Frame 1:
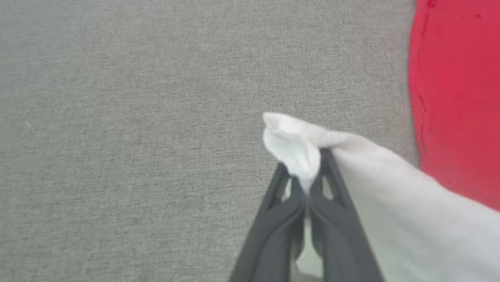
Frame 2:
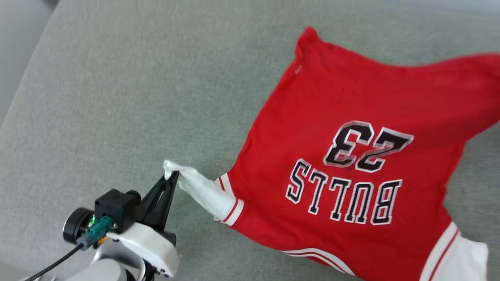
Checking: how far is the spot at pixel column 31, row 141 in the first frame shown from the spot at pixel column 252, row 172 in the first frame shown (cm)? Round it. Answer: 14 cm
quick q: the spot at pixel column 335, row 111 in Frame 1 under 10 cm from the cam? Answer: No
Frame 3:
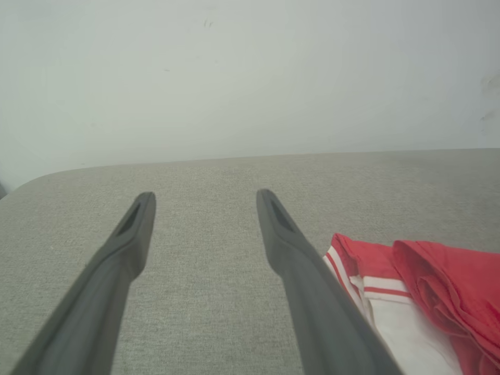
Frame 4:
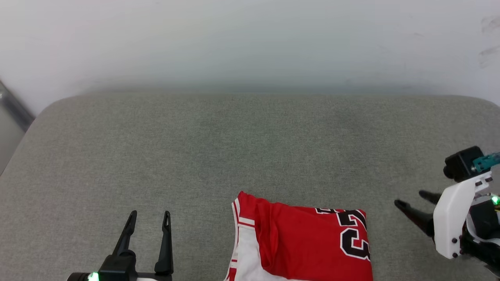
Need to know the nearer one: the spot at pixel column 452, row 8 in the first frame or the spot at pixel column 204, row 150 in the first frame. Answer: The spot at pixel column 204, row 150 in the first frame
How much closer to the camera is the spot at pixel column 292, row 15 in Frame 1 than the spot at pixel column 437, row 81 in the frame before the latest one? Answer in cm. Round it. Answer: 40 cm
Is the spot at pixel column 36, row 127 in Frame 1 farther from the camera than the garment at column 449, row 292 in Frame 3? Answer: Yes
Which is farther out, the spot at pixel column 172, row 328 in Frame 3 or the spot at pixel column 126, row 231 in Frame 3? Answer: The spot at pixel column 172, row 328 in Frame 3
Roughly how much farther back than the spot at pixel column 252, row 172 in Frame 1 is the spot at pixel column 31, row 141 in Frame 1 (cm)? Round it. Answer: 4 cm
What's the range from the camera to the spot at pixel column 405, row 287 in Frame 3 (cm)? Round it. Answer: 22 cm
